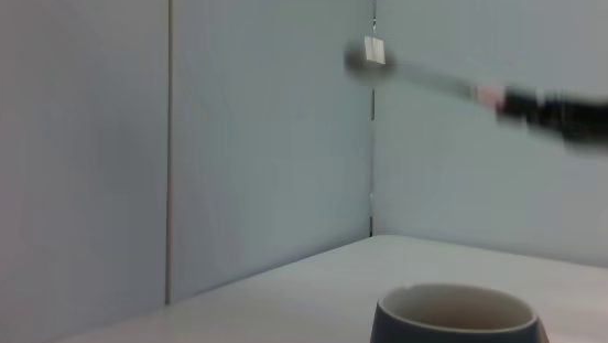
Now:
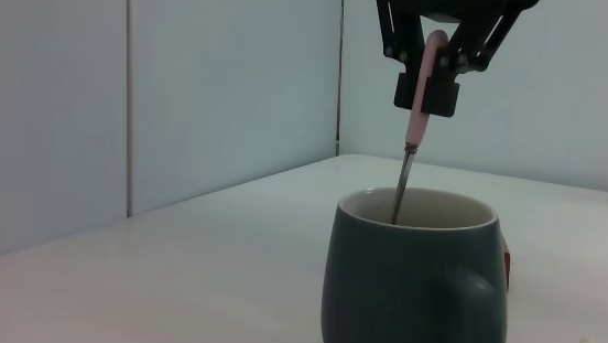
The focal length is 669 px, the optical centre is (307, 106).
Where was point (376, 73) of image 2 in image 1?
[408, 152]
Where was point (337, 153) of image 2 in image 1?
[371, 232]
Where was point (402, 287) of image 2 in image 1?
out of view
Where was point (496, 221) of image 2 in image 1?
[536, 320]
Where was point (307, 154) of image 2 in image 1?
[342, 235]
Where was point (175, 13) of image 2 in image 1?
[215, 103]
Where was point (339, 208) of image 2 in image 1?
[379, 307]
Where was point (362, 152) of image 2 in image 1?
[397, 232]
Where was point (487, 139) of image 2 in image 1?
[523, 219]
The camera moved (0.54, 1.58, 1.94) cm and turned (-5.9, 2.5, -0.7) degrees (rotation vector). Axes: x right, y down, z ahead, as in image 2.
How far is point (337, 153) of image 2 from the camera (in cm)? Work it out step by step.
In image 1: (371, 232)
Lens distortion: small
Corrected for the turn = (371, 232) rotated by (5.9, -2.5, 0.7) degrees = (340, 162)
Shift in y = 162 - 153 = 9 px, too small to triangulate
Depth ~ 96.3 cm
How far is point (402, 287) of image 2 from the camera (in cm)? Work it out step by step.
In image 1: out of view, so can't triangulate
Depth ~ 28.6 cm
